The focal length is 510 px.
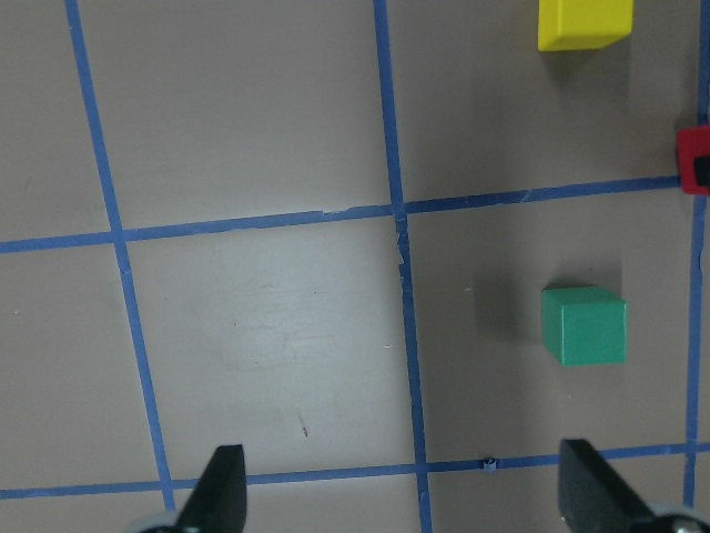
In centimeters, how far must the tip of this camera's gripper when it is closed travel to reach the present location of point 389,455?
33.1

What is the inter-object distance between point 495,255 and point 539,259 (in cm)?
3.7

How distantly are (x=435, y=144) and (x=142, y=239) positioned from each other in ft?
0.844

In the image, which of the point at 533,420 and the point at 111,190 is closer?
the point at 111,190

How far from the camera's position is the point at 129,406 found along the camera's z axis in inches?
18.53

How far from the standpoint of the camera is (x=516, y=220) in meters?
0.422

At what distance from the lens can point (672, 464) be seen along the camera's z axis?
461 millimetres

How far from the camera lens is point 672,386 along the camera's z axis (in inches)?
17.57

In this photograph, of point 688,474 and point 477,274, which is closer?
point 477,274

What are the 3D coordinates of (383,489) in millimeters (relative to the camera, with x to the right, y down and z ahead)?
(24, 205, 478)

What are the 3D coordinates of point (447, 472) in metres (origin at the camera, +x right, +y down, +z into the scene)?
(0.082, 0.187, 0.472)

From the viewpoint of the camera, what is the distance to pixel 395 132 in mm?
411

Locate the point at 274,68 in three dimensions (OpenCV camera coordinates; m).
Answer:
(-0.065, -0.157, 0.404)

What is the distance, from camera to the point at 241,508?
0.462 feet

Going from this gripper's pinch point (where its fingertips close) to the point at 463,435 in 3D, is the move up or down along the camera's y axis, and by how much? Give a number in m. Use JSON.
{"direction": "down", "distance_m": 0.093}

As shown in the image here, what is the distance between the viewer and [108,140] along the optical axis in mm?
421

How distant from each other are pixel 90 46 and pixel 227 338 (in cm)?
26.1

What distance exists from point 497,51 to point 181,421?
1.362ft

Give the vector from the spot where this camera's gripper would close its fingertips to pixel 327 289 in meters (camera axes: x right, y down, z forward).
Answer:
(-0.038, -0.040, 0.280)

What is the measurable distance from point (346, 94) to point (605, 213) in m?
0.230

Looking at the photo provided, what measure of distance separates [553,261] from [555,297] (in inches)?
1.33

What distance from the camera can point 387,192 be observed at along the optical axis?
42.1 cm

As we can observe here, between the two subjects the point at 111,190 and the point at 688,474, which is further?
the point at 688,474

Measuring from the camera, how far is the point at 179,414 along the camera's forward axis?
470 millimetres

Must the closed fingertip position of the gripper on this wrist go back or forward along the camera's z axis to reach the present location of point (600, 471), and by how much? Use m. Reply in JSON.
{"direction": "back", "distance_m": 0.036}
